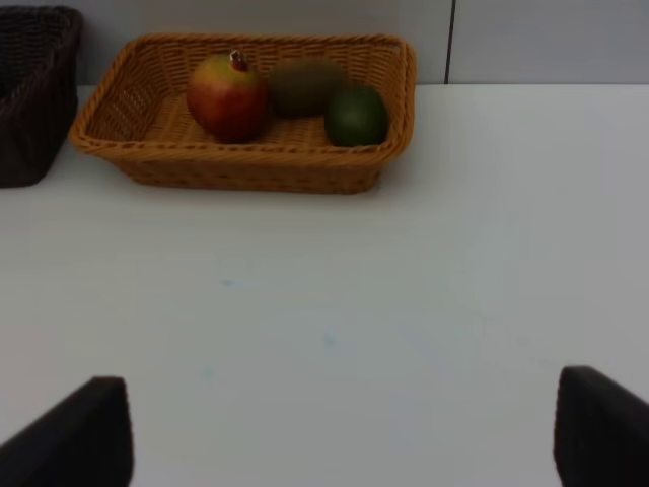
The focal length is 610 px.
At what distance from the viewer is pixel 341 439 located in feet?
1.298

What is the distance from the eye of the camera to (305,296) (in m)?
0.481

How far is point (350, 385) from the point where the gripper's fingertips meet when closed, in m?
0.311

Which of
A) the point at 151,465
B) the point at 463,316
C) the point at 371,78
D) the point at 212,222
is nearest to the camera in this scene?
the point at 151,465

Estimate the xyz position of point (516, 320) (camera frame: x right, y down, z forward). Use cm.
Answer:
(14.4, 5.3, 45.4)

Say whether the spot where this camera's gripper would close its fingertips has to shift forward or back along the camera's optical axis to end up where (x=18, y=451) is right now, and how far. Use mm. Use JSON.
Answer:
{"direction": "back", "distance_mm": 30}

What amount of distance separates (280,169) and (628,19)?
15.06 inches

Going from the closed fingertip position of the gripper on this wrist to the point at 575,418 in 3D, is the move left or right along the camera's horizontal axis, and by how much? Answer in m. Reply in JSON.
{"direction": "right", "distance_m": 0.045}

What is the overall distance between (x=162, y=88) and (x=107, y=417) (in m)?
0.597

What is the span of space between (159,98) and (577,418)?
2.031ft

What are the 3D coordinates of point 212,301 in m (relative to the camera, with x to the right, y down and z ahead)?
(-0.087, 0.043, 0.483)

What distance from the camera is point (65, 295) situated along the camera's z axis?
496 mm

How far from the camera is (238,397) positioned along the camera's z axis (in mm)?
421

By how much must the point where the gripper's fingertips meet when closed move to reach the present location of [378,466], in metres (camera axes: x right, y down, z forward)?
(0.031, 0.105, 0.262)

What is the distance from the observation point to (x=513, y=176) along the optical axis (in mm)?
567

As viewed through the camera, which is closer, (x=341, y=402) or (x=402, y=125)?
(x=341, y=402)

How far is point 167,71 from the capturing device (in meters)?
0.656

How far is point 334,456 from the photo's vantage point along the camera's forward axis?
0.388m

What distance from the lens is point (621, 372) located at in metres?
0.418

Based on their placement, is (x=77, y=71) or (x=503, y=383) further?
(x=77, y=71)

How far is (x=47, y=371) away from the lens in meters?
0.445

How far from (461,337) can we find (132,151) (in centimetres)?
30.6

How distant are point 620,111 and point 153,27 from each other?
0.495 metres

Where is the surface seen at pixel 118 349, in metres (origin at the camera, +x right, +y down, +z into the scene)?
(-0.151, 0.075, 0.456)

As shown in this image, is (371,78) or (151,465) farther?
(371,78)

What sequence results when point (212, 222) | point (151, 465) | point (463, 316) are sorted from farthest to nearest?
point (212, 222)
point (463, 316)
point (151, 465)

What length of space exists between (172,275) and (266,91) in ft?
0.661
